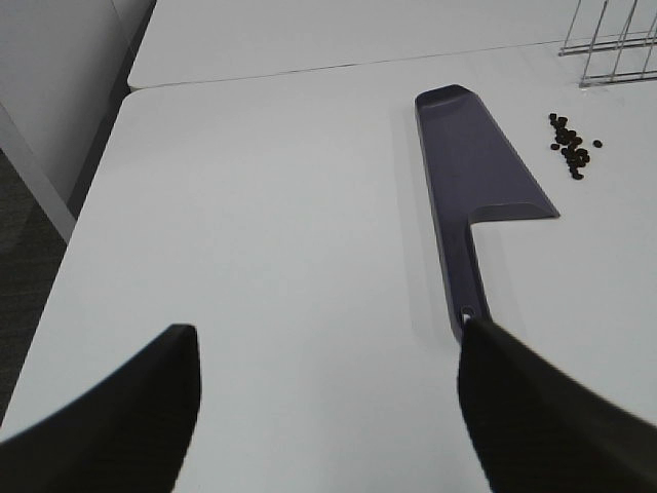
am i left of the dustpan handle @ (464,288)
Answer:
yes
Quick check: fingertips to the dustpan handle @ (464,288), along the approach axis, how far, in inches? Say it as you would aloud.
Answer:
eleven inches
